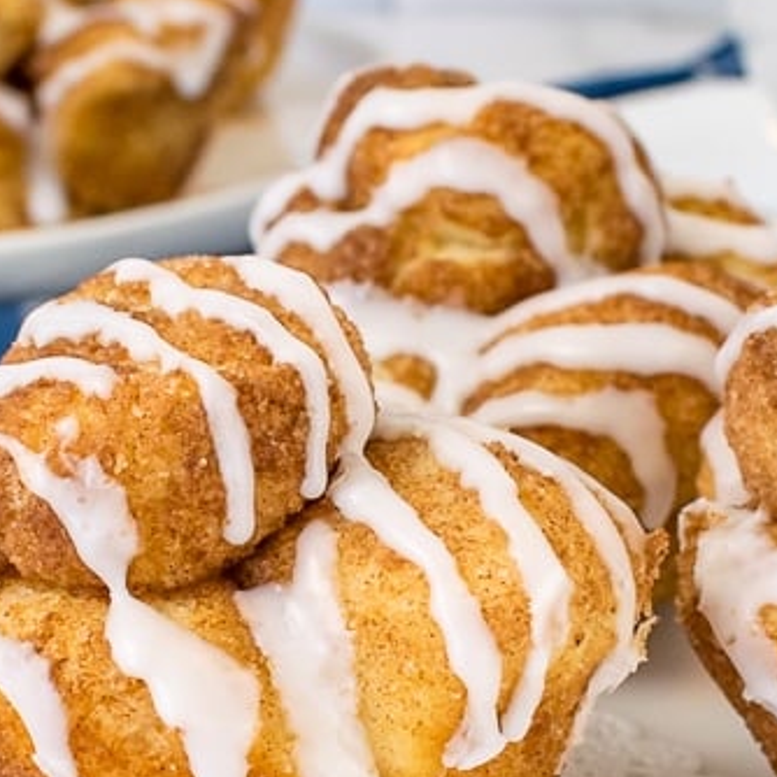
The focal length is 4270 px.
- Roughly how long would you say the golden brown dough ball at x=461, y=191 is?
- 5.1 cm.
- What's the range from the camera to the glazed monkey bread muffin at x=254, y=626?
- 45.9 cm.
